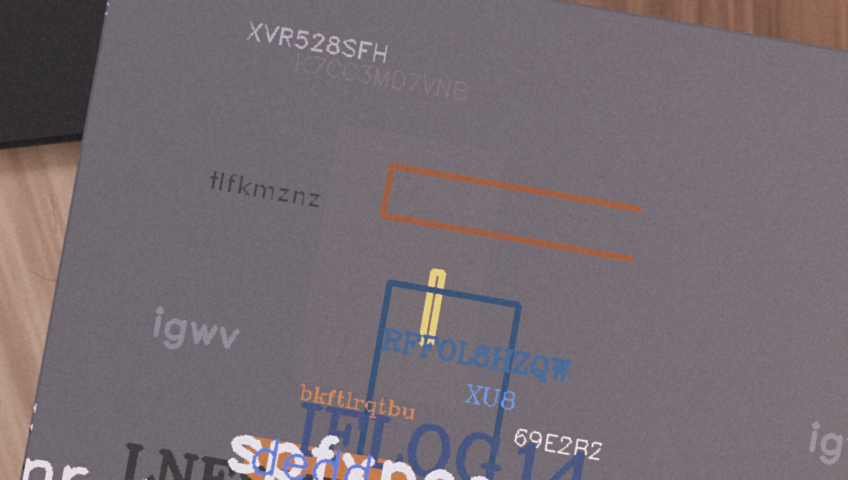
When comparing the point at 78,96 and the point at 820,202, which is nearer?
the point at 820,202

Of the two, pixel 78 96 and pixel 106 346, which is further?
pixel 78 96

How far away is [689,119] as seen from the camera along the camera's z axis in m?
0.402

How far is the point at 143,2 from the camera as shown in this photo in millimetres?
403

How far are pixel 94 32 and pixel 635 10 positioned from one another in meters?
0.155

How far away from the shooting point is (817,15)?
0.499m

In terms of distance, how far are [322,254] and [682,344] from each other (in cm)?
8.6

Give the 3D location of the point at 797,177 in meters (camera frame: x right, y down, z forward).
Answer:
(0.087, -0.014, 0.402)

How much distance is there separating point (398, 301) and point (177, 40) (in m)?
0.080

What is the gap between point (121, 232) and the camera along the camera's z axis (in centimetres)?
40.1

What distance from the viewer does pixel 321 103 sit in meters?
0.402

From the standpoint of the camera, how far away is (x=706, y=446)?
15.72 inches

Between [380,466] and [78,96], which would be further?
[78,96]

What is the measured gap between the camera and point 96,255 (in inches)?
15.79

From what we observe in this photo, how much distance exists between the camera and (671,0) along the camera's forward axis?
50.0 cm

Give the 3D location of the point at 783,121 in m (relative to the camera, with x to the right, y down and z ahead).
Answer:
(0.084, -0.028, 0.402)

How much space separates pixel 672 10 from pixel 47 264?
19.4 cm

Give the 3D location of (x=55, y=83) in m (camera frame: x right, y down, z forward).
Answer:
(-0.104, -0.044, 0.490)

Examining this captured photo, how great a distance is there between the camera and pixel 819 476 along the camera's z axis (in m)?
0.399

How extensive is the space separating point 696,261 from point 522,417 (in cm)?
5.4
